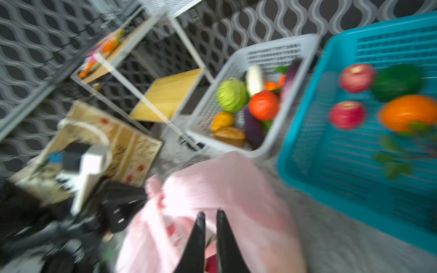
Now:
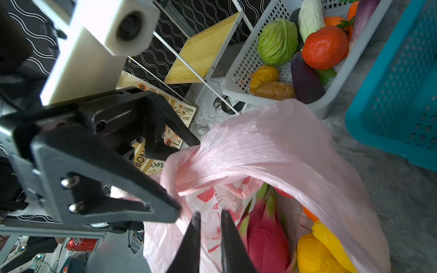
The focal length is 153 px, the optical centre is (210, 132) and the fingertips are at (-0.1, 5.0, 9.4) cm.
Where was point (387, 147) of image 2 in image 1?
[302, 188]
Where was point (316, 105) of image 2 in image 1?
[258, 152]
